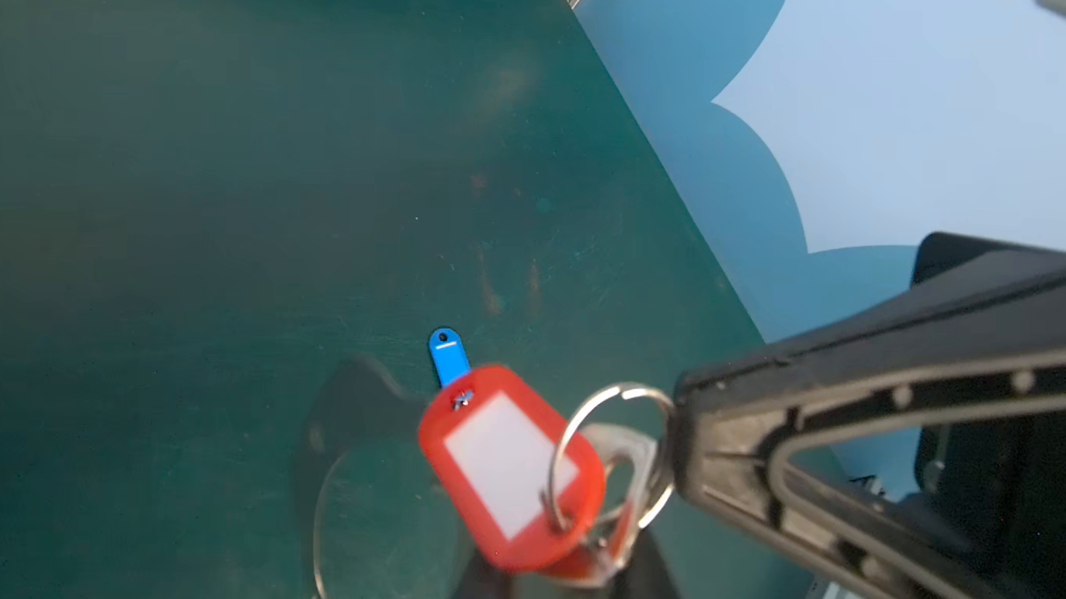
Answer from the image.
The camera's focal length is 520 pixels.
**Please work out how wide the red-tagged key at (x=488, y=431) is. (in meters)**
Around 0.02 m, I'd say.

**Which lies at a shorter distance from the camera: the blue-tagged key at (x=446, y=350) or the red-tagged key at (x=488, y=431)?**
The red-tagged key, I think.

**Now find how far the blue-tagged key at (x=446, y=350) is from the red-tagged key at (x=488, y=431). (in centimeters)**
Around 26 cm, point to point.

